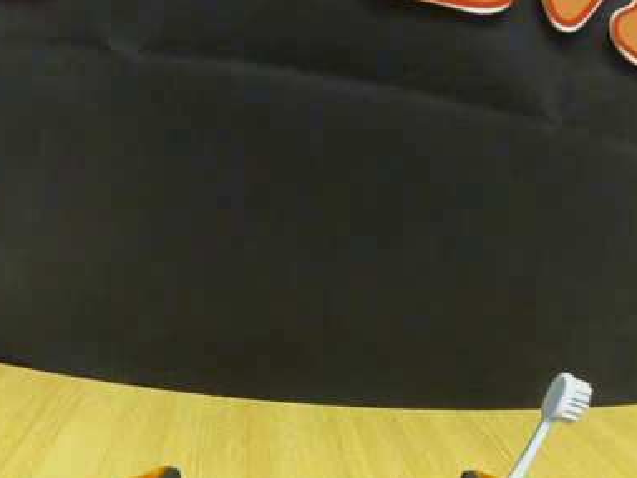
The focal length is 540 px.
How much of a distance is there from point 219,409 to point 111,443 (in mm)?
112

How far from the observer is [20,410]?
0.373 meters

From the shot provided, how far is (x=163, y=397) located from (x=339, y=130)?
30.8 cm

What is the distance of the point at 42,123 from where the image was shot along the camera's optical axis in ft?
1.266

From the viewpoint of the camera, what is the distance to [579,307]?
1.547 feet

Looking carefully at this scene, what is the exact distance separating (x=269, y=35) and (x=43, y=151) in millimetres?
212

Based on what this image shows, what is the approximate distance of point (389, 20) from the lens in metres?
0.381

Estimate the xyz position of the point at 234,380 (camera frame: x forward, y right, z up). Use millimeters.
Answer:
(466, -77, -148)

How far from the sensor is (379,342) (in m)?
0.465

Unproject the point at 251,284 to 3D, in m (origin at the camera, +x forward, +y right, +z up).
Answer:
(0.440, -0.056, -0.043)

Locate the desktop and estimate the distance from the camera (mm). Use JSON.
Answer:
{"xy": [193, 465], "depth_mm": 357}

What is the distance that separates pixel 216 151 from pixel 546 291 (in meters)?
0.328

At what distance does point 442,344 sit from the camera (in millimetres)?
472

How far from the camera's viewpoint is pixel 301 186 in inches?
16.45

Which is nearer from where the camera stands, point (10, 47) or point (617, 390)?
point (10, 47)

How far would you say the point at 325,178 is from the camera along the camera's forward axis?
1.367ft
